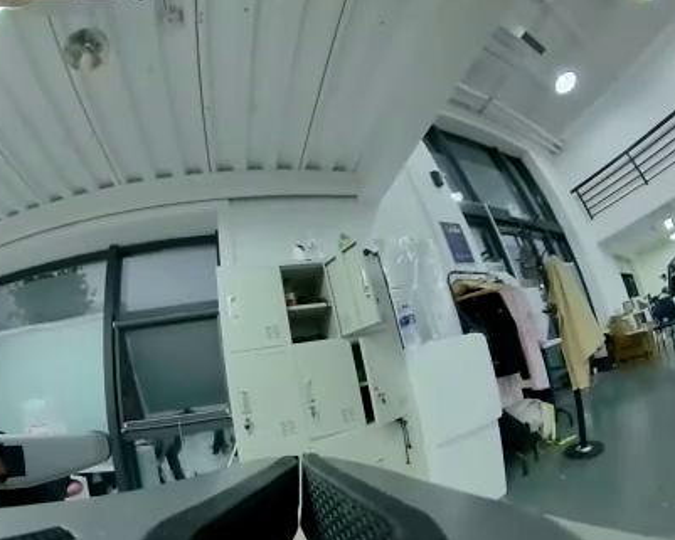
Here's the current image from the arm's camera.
distance from the spot at pixel 229,434 to the open door at 361,290 is roughly 4.7 feet
From the lens, the spot at pixel 359,295 is about 3.9 feet away.
From the lens, the open door at 361,290 is about 3.9 feet away.
The distance of the spot at pixel 170,465 from the spot at pixel 408,243 is about 7.6 feet.
The spot at pixel 342,330 and the spot at pixel 147,446 sit about 5.6 feet from each other.
Between the spot at pixel 229,434 and the spot at pixel 379,401, the lens is nearest to the spot at pixel 379,401.
The spot at pixel 408,243 is at a depth of 5.4 feet.
The camera is separated from the spot at pixel 342,330 by 4.0 feet.
